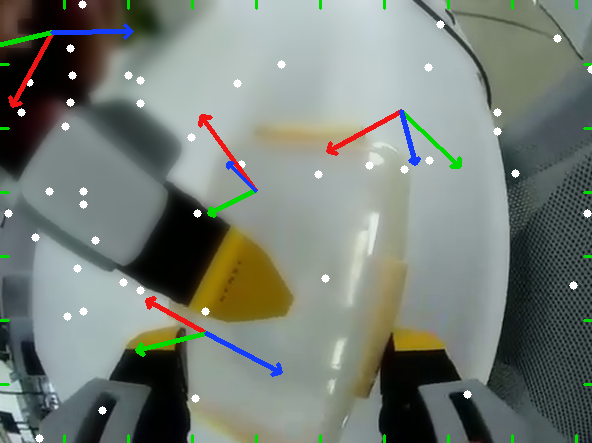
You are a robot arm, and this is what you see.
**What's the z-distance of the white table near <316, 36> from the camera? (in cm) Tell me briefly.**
Somewhere near 24 cm.

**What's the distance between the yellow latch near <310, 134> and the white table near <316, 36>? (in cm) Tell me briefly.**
Roughly 16 cm.

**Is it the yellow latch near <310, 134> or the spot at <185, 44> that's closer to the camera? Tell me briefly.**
Should be the yellow latch near <310, 134>.

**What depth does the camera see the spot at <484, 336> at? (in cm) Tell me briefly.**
13 cm or so.

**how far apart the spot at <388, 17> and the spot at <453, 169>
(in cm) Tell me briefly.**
Approximately 22 cm.

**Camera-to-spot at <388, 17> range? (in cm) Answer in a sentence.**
It's roughly 22 cm from the lens.

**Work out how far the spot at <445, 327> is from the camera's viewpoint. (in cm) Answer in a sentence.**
The depth is 14 cm.

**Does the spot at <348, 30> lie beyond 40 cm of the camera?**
Nope.

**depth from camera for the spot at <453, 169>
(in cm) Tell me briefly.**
Maybe 16 cm.

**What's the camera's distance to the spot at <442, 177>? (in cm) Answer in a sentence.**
It's about 16 cm away.

